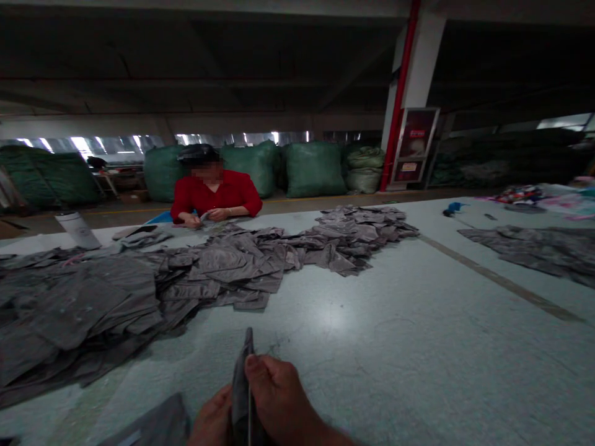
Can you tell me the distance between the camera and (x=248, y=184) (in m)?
1.186

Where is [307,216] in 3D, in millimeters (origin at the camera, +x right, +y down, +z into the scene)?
(60, -58, 1169)

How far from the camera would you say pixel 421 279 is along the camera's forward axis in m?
0.573

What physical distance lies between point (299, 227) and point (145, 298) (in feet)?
2.294

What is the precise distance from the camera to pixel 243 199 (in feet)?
3.800

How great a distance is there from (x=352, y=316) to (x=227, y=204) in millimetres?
1023

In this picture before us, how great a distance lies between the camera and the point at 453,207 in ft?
3.712

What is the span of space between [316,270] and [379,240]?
0.309 metres

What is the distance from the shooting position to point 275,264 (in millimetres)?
626

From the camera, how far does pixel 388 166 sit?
4.558 m

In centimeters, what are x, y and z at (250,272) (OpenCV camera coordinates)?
(-14.5, 19.8, 58.8)

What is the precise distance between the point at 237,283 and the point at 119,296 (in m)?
0.250

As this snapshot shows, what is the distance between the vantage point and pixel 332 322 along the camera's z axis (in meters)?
0.438

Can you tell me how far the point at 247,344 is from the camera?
261 millimetres

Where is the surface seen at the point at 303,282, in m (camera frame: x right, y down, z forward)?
(0.016, 0.235, 0.575)

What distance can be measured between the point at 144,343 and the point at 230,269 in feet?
0.840

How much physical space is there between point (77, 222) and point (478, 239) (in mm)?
1740

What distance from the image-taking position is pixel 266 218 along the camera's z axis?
115.6 centimetres
